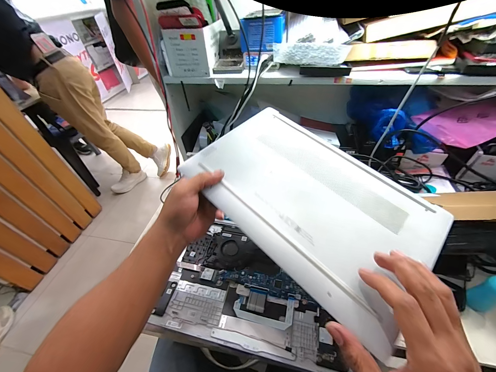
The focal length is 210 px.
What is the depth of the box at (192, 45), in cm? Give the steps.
Opposite edges: (161, 29), (223, 29)
True size ≈ 15.5 cm
Size in the image = 223 − 161 = 62 px
Depth = focal length × true size / size in the image = 210 × 15.5 / 62 = 52.5 cm
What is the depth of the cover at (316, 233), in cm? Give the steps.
Opposite edges: (181, 164), (390, 356)
True size ≈ 43.0 cm
Size in the image = √((390 − 181)² + (356 − 164)²) = 284 px
Depth = focal length × true size / size in the image = 210 × 43.0 / 284 = 31.8 cm
